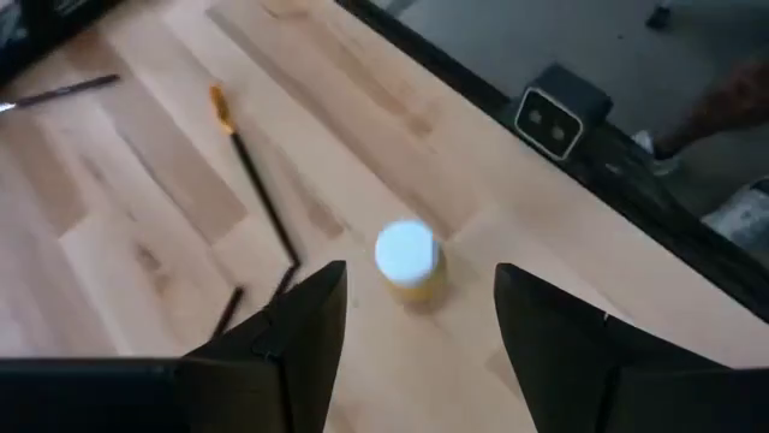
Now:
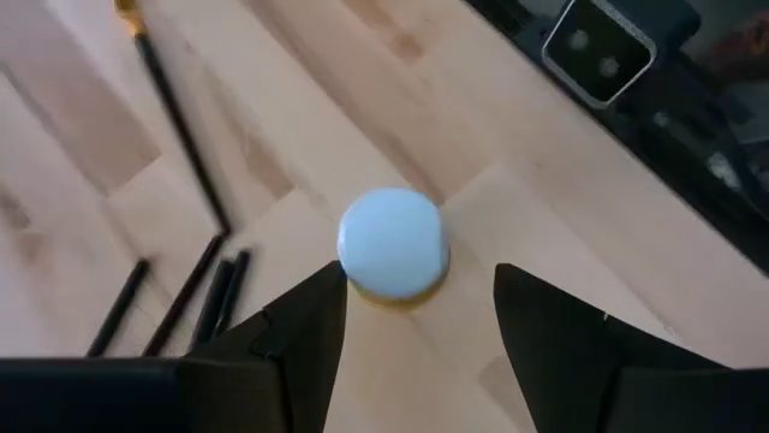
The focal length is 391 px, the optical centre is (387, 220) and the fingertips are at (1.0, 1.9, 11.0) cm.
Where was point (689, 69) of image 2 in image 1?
[609, 131]
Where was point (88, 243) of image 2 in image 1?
[199, 278]
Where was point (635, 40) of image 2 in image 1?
[568, 115]
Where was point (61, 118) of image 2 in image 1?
[181, 193]
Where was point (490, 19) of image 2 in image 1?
[477, 104]
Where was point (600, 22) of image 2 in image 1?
[544, 103]
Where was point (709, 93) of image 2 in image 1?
[625, 146]
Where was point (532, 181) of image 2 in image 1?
[516, 217]
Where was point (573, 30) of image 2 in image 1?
[531, 109]
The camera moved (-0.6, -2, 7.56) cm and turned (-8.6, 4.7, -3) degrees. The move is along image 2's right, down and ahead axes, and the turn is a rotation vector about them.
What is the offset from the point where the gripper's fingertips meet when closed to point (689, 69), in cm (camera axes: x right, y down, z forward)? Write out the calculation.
In image 1: (609, 131)
Lens distortion: small
Without the rotation = (609, 131) rotated by (8.6, -4.7, 3) degrees = (583, 83)
Disparity in x = 583 - 689 = -106 px
Pixels from centre = 583 - 387 = 196 px
Depth = (focal length * move right - pixels from centre * move ahead) / disparity = (391 * (-0.6) - 196 * 7.56) / (-106) = (-234.6 - 1481.76) / (-106) = -1716.36 / (-106) = 16.2 cm
Right of the camera ≈ 12.7 cm
Down from the camera ≈ -6.4 cm
Offset = (right, down, depth) - fingertips = (12.7, -6.4, 16.2) - (1.0, 1.9, 11.0) = (11.7, -8.3, 5.2) cm
If I closed now, would that point be between the fingertips? no
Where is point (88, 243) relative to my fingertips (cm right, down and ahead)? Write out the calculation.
In image 1: (199, 278)
Lens distortion: small
Without the rotation = (199, 278) rotated by (8.6, -4.7, 3) degrees = (158, 209)
Disparity in x = 158 - 88 = 70 px
Pixels from centre = 158 - 387 = -229 px
Depth = (focal length * move right - pixels from centre * move ahead) / disparity = (391 * (-0.6) - (-229) * 7.56) / 70 = (-234.6 - (-1731.24)) / 70 = 1496.64 / 70 = 21.4 cm
Right of the camera ≈ -16.6 cm
Down from the camera ≈ 1.3 cm
Offset = (right, down, depth) - fingertips = (-16.6, 1.3, 21.4) - (1.0, 1.9, 11.0) = (-17.6, -0.6, 10.4) cm
If I closed now, would that point be between the fingertips? no
